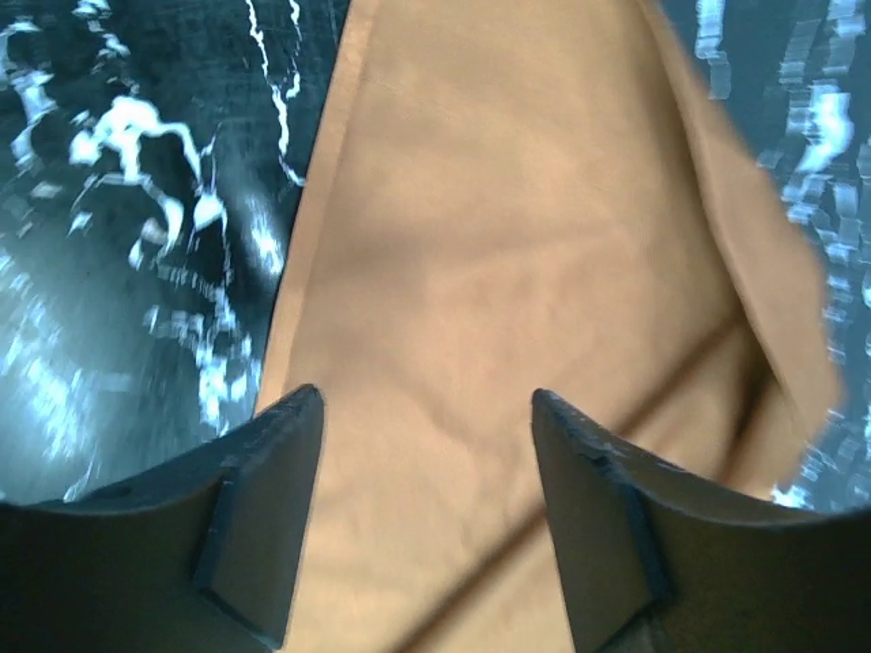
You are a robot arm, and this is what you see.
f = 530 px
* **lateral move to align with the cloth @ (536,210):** 41 mm to the right
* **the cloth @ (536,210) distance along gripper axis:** 92 mm
